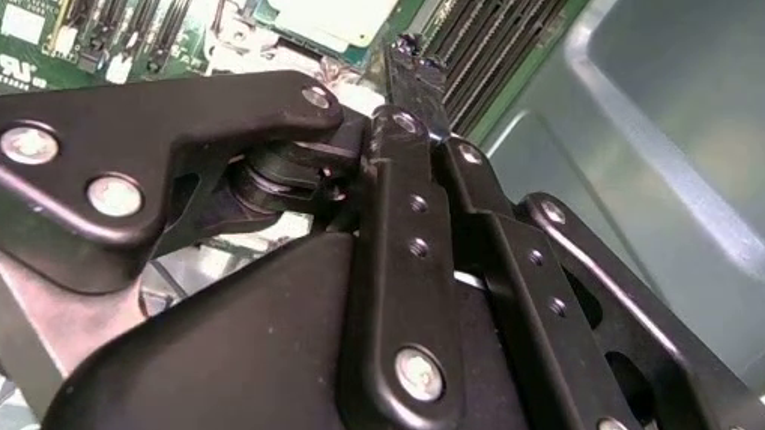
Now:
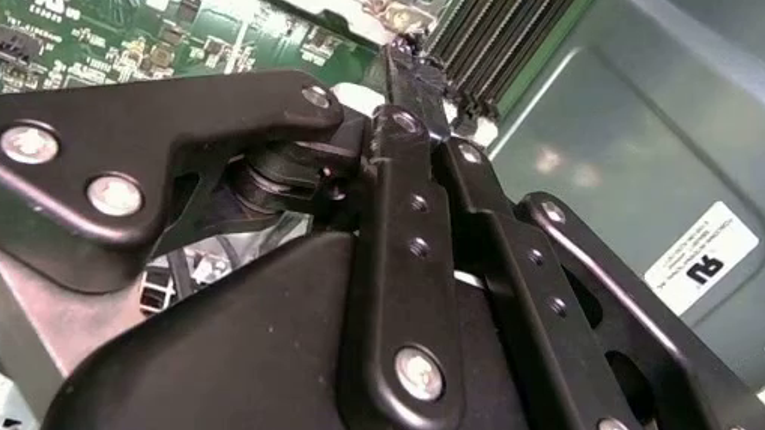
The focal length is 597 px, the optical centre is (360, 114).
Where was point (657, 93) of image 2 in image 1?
[588, 168]
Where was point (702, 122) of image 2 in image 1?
[623, 202]
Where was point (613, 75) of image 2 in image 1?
[553, 143]
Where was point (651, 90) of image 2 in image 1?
[583, 164]
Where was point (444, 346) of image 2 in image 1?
on the gripper
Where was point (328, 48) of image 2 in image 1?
hidden
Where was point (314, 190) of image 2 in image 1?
on the gripper
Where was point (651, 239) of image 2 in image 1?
hidden
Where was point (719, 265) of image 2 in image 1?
hidden
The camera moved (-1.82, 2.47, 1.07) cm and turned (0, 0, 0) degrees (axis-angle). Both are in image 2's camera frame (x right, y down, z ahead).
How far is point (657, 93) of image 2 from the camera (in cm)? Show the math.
In image 1: (588, 168)
Lens distortion: small
Without the rotation = (588, 168) rotated by (0, 0, 0) degrees = (588, 168)
Parallax in y = 168 − 93 = 75 px
Pixels from centre = 168 − 114 = 54 px
Depth = (focal length × move down − pixels from centre × move ahead) / parallax = (597 × 2.47 − 54 × 1.07) / 75 = (1474.59 − 57.78) / 75 = 1416.81 / 75 = 18.9 cm
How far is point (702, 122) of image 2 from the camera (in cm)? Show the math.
In image 1: (623, 202)
Lens distortion: small
Without the rotation = (623, 202) rotated by (0, 0, 0) degrees = (623, 202)
Parallax in y = 202 − 122 = 80 px
Pixels from centre = 202 − 114 = 88 px
Depth = (focal length × move down − pixels from centre × move ahead) / parallax = (597 × 2.47 − 88 × 1.07) / 80 = (1474.59 − 94.16) / 80 = 1380.43 / 80 = 17.3 cm
